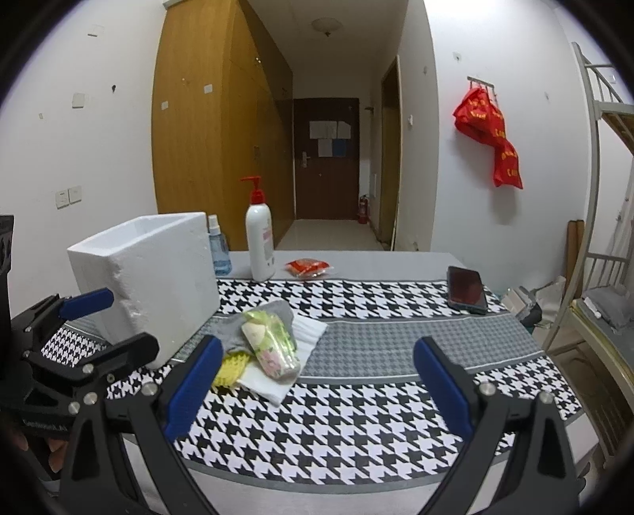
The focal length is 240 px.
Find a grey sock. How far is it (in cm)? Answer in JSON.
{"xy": [233, 334], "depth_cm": 27.8}
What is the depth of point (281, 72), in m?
2.300
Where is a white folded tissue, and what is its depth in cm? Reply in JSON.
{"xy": [306, 335], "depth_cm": 30.5}
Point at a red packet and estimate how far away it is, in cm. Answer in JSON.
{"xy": [309, 267], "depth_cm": 46.0}
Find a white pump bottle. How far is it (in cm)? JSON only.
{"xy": [260, 242], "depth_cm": 43.0}
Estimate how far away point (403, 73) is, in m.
1.421
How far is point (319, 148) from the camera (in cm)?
348.8
